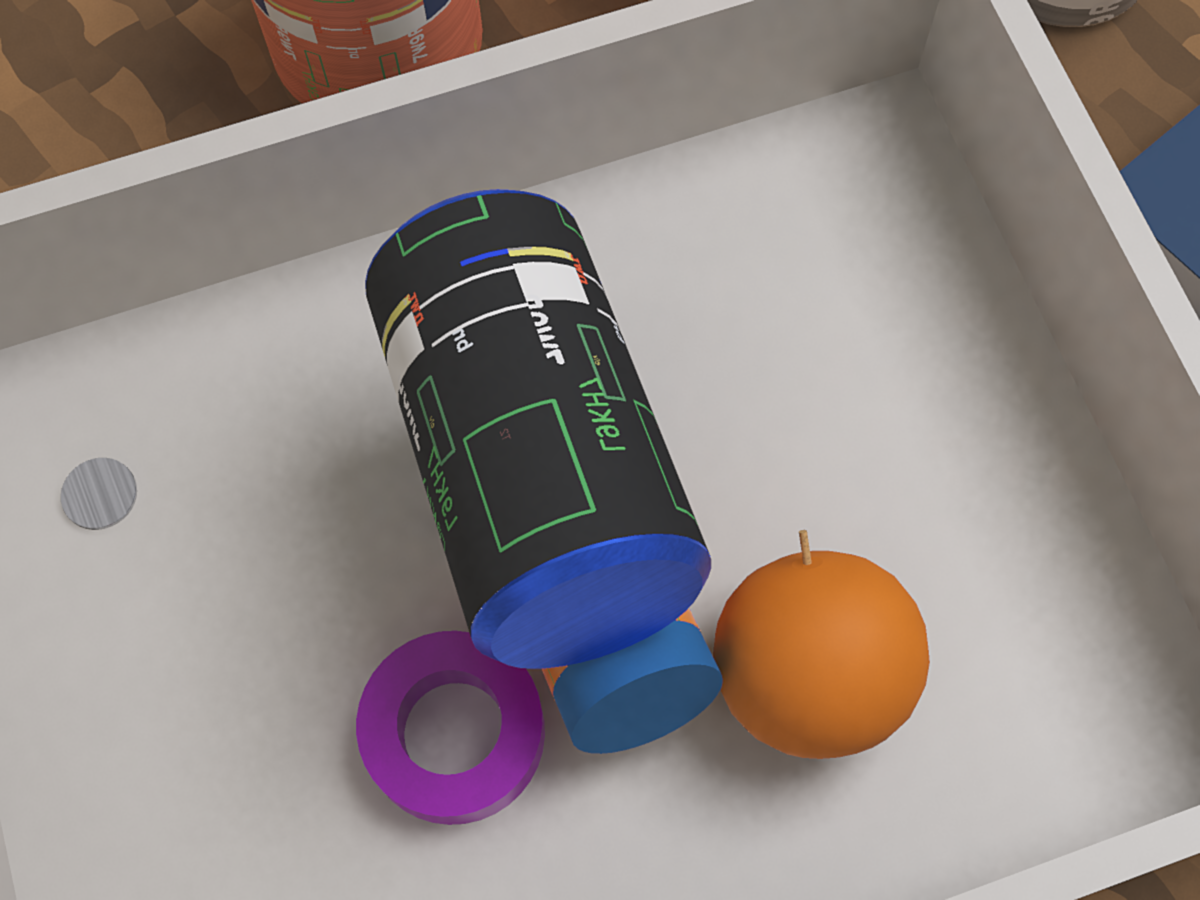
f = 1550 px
Query: Can you tell how far the coin at (98, 493) is from the camera?
Result: 0.518 metres
Query: Checking: how far is the spot at (278, 262) from my camera right now?
Result: 0.549 metres
Query: What depth does the camera see the can at (532, 432) at?
Result: 0.393 metres
Query: Any idea how far the can at (532, 432) is from the spot at (284, 833)?
Result: 0.171 metres
